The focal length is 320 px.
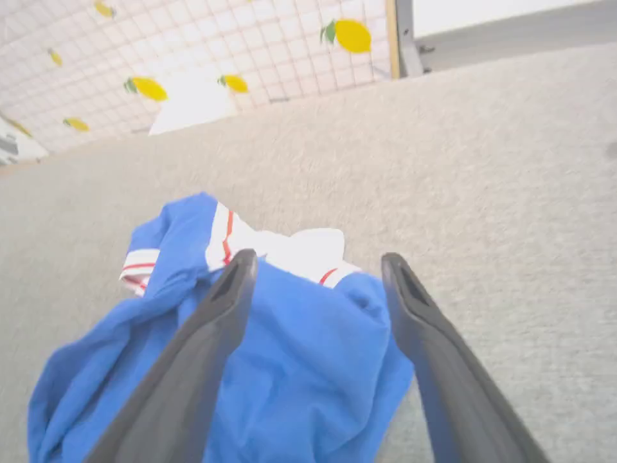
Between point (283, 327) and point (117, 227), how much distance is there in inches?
9.55

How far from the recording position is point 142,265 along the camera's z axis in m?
0.250

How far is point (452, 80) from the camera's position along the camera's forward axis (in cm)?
32.4

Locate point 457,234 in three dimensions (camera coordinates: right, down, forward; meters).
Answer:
(0.103, 0.002, 0.219)

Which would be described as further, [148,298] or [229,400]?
[148,298]

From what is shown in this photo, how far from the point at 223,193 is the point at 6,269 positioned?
263 mm

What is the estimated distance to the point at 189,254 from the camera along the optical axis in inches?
8.34

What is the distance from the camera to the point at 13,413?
23.6 centimetres

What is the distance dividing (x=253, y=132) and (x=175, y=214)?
0.155 metres

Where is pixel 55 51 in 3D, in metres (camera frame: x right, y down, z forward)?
(-0.681, -0.487, 0.825)

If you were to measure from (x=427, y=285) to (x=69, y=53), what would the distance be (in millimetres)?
1083

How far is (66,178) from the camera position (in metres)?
0.422

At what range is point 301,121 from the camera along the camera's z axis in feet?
1.157

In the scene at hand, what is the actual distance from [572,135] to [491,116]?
0.205 feet

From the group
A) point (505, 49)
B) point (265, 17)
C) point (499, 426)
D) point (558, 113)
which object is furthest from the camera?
point (505, 49)

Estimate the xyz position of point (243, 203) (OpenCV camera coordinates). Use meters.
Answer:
(-0.059, -0.026, 0.293)

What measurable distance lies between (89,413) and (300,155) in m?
0.253

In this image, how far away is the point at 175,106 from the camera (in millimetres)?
941

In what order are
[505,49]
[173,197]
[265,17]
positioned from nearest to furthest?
[173,197], [265,17], [505,49]

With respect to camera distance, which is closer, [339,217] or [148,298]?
[148,298]

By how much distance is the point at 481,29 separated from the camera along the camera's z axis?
0.880m

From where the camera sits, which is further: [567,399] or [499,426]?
[567,399]

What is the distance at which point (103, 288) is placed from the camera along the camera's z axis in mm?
278
